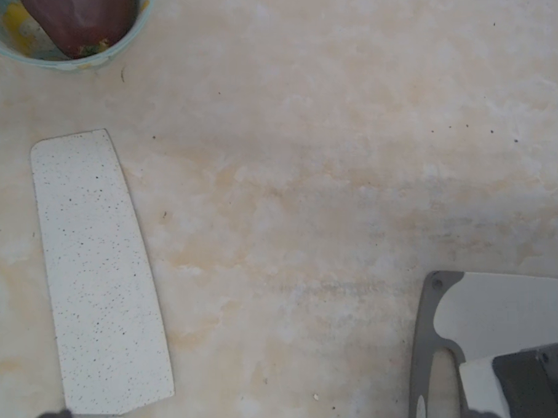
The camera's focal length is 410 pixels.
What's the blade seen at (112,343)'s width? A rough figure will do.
About 64 mm.
